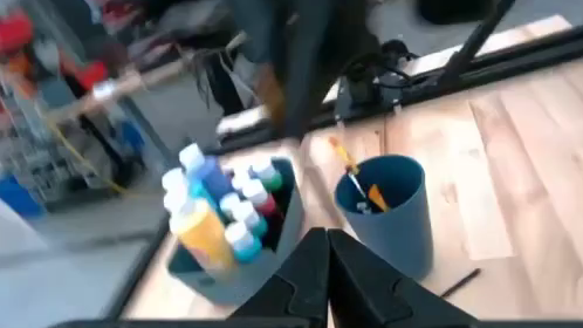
<question>Distance of the cup seen at column 388, row 217 relative to the surface at column 276, row 307 in meters? Digits only.</question>
<answer>0.29</answer>
<question>Distance of the surface at column 83, row 76 relative to the surface at column 406, row 80 in meters? Digits only.</question>
<answer>2.48</answer>
<question>Distance of the surface at column 567, row 125 relative to the surface at column 33, row 56 in meters? Digits only.</question>
<answer>3.07</answer>
<question>Distance of the surface at column 67, row 183 relative to the surface at column 94, row 91 in meters? Digits only.</question>
<answer>1.00</answer>
<question>Between the cup seen at column 388, row 217 and the surface at column 33, row 56, which is further from where the shot was taken?</question>
<answer>surface at column 33, row 56</answer>
<question>What is the distance between the camera and the surface at column 276, row 307 in meters? Digits only.</question>
<answer>0.06</answer>
<question>From this vantage point, how far off is the surface at column 567, row 125 in meters? Digits only.</question>
<answer>0.49</answer>
<question>Report the depth value at the surface at column 94, row 91. (in meters) Digits only.</question>
<answer>2.52</answer>
